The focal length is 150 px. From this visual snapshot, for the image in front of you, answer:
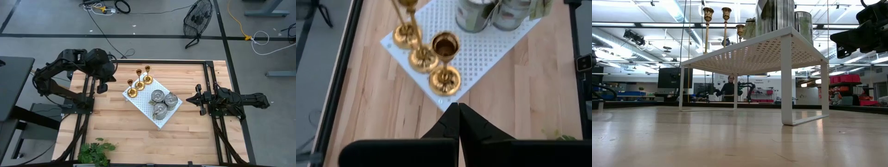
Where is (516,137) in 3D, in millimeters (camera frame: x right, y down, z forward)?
(205, 150, 429)

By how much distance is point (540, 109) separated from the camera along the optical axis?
17.66 inches

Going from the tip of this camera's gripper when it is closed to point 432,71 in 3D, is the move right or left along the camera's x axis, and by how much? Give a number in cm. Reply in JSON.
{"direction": "left", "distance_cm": 3.8}

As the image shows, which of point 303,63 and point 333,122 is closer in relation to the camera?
point 333,122

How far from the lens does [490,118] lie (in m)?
0.44

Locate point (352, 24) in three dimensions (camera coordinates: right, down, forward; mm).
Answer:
(-301, -197, 481)

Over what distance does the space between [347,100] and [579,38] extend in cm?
77.6

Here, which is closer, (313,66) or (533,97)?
(533,97)

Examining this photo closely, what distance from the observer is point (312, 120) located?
128.5 cm

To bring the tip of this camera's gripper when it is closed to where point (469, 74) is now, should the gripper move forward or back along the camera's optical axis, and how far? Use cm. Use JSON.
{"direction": "forward", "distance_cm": 21.4}

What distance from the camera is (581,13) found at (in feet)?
1.71

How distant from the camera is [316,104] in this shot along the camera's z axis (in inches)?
51.79

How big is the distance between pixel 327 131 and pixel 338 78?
0.501 ft

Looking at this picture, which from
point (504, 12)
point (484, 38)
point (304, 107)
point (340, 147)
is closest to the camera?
point (504, 12)

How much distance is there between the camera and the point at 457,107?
0.315 feet

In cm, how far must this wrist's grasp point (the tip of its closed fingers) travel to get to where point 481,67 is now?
23.4

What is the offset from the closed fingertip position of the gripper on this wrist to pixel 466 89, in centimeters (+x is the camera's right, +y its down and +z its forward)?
(3.3, -0.9, 20.6)

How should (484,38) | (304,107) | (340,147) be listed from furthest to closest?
1. (304,107)
2. (340,147)
3. (484,38)

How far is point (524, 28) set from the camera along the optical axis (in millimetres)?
349

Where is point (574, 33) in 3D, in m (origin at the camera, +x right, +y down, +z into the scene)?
(0.439, -0.174, 0.504)

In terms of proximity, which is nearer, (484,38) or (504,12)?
(504,12)

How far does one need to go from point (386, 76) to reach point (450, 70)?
24.6cm

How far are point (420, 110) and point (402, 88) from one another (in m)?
0.09

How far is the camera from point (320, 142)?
40.8 cm

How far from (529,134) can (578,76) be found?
245 mm

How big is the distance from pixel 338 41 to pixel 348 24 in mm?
1219

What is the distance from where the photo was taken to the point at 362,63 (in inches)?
18.49
